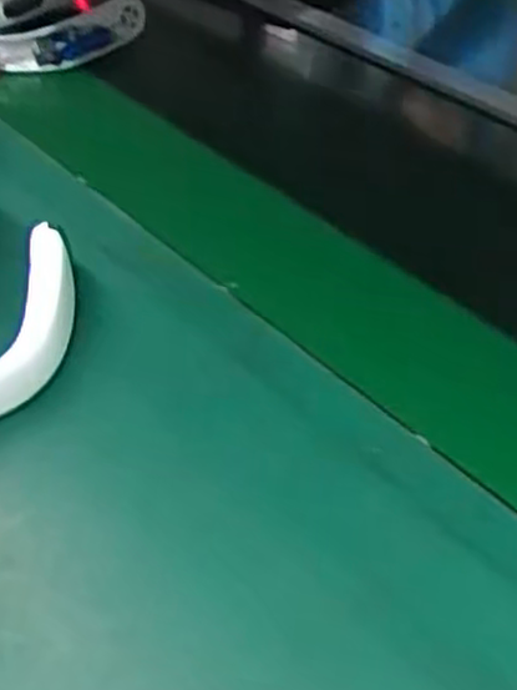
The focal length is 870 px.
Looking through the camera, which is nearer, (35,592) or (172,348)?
(35,592)

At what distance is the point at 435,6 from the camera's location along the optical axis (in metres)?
1.464

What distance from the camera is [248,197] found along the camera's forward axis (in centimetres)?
93.5

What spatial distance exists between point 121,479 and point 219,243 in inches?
14.46

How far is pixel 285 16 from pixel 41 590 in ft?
3.003

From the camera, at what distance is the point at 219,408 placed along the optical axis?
69.2cm

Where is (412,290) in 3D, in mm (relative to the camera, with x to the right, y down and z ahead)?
(143, -50, 801)

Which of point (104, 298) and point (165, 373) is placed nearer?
point (165, 373)

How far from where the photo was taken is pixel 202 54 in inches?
76.09

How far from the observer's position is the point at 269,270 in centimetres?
91.2

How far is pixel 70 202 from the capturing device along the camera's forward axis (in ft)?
2.866

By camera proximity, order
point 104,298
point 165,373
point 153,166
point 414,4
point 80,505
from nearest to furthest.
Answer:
point 80,505, point 165,373, point 104,298, point 153,166, point 414,4

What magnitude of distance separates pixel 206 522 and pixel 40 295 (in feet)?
0.837

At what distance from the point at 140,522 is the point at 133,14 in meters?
0.753

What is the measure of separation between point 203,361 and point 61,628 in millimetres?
252

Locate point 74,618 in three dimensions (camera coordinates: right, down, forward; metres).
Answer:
(-0.117, 0.175, 0.560)

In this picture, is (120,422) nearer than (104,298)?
Yes

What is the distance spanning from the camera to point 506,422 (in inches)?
28.01

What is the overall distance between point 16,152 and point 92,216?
136 millimetres

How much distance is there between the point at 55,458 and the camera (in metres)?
0.666

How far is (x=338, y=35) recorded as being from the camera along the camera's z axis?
1.189 m

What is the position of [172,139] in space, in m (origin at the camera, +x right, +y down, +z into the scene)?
(-0.094, -0.228, 1.009)

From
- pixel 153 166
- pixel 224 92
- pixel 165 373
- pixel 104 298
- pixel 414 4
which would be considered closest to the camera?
pixel 165 373
